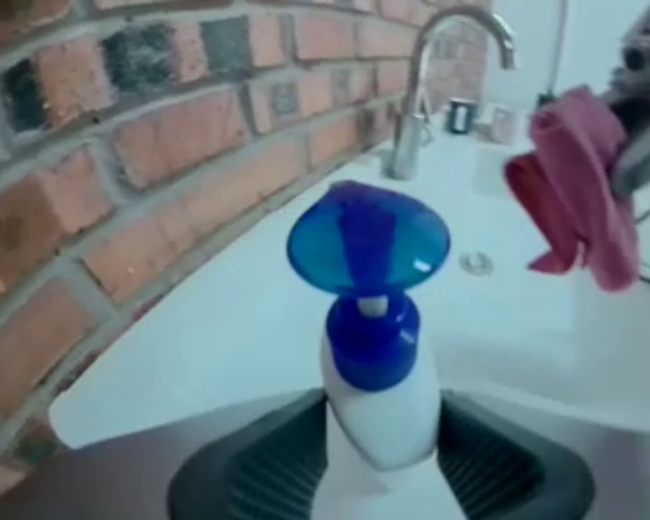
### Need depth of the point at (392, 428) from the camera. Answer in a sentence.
The z-distance from the camera to the point at (392, 428) is 79 millimetres.

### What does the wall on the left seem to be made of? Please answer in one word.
Brick

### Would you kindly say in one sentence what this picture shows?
The picture shows a white bottle with a blue top between gripper fingers, in front of a white sink with a metal faucet, with a pink cloth off to the right.

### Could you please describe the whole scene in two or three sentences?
A white bottle with a blue pump-style top is in the foreground, between the dark, ridged fingers of a gripper. Behind it is a white sink area with a curved metal faucet, next to a brick wall on the left. A pink cloth hangs in the air on the right, seemingly held by another gripper.

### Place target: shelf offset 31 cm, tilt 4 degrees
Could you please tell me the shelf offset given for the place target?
The shelf offset is 31 cm.

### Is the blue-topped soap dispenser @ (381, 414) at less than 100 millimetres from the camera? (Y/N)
Y

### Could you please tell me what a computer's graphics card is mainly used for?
A graphics card is mainly used to produce the images shown on a screen.

